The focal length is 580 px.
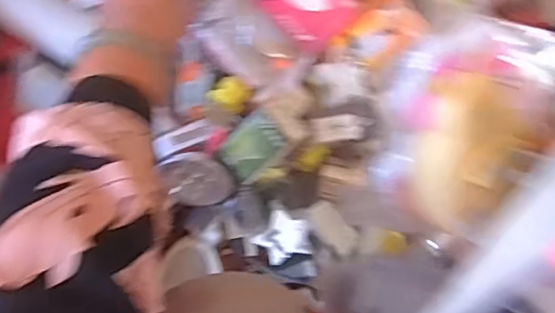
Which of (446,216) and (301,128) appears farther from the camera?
(301,128)

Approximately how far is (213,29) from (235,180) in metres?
0.17

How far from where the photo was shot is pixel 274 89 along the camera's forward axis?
673 millimetres

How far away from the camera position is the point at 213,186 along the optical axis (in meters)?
0.68

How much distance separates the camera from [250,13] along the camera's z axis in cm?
64.7

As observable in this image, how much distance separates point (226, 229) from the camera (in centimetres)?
73.2

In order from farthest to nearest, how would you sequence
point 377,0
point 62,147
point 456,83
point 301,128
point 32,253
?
point 377,0, point 301,128, point 62,147, point 32,253, point 456,83

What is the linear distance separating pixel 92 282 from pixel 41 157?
83 millimetres

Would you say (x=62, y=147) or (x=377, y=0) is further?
(x=377, y=0)

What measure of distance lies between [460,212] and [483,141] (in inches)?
1.21

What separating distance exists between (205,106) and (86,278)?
380mm

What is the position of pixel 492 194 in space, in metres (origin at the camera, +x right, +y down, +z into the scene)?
(0.087, 0.015, 0.236)

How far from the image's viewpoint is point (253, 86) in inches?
26.52

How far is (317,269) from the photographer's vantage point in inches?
28.47

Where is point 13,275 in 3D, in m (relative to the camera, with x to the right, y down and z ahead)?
(-0.132, 0.059, 0.292)

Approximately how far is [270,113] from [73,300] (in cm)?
35.7

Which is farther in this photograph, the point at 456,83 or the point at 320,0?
the point at 320,0

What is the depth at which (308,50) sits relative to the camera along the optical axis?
2.149ft

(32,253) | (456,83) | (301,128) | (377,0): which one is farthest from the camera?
(377,0)

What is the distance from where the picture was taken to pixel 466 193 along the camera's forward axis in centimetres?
23.9

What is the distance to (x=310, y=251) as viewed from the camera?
722mm

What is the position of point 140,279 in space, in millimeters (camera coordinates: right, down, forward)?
(-77, 69, 328)

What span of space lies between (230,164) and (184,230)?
0.445ft
